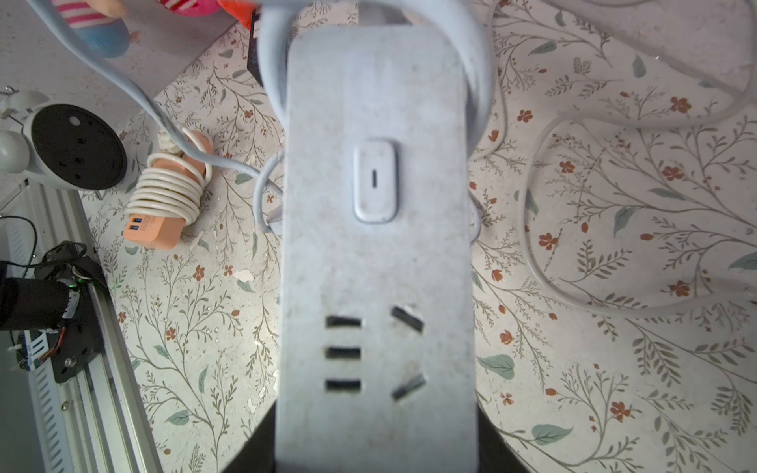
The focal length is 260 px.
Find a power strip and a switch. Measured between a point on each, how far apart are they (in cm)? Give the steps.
Power strip: at (377, 408), depth: about 5.9 cm
Switch: at (374, 194), depth: about 6.3 cm
Difference in the image plane: about 4.5 cm
Depth difference = 6.3 - 5.9 = 0.4 cm
Distance = sqrt(difference in the image plane^2 + depth difference^2) = sqrt(4.5^2 + 0.4^2) = 4.5 cm
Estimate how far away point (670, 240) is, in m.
0.248
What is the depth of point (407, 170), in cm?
6.5
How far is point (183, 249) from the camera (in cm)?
37.8
